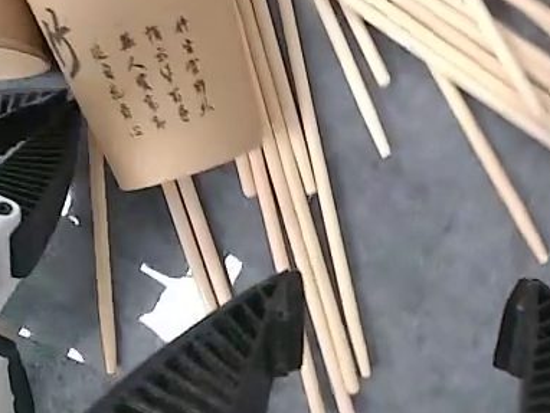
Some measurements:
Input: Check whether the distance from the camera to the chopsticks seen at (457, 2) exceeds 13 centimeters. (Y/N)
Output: Y
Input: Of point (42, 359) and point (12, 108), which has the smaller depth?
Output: point (12, 108)
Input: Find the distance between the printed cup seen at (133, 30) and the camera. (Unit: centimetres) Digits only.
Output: 20.6
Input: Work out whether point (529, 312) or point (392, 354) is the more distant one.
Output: point (392, 354)
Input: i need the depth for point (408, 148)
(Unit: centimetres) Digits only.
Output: 26.1
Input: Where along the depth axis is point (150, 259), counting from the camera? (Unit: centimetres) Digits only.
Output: 28.4
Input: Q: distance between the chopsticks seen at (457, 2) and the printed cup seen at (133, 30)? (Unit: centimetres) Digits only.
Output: 12.1
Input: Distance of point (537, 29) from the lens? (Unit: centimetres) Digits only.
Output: 24.9
